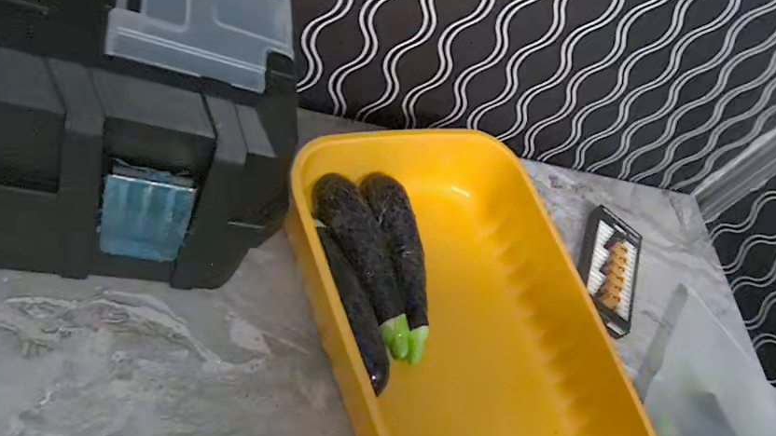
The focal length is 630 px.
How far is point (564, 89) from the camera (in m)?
0.687
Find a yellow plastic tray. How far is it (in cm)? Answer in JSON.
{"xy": [504, 433], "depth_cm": 54.5}
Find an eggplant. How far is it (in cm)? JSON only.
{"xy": [386, 196], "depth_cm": 54.9}
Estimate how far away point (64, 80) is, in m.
0.291
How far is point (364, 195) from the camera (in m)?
0.558
